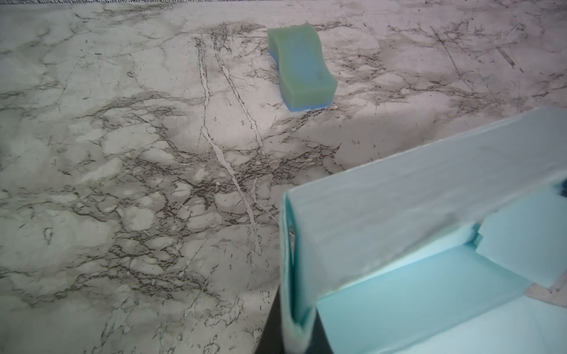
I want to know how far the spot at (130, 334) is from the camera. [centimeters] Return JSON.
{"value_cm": 16.5}
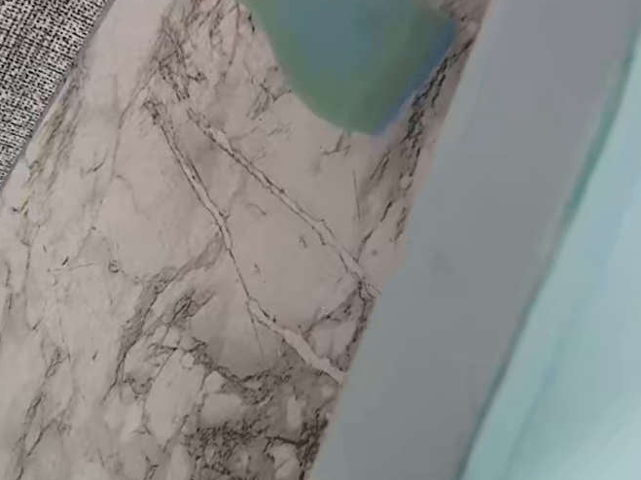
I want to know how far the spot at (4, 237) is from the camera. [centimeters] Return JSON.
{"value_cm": 53.3}
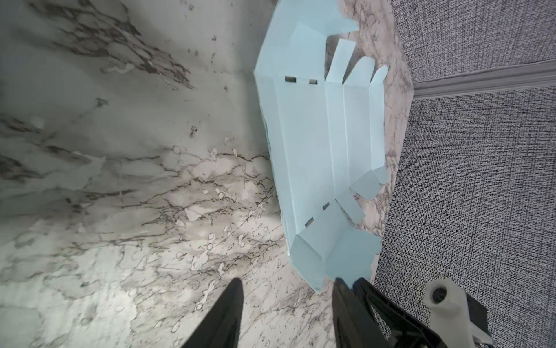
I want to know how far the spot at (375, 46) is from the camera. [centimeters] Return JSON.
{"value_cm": 33.8}
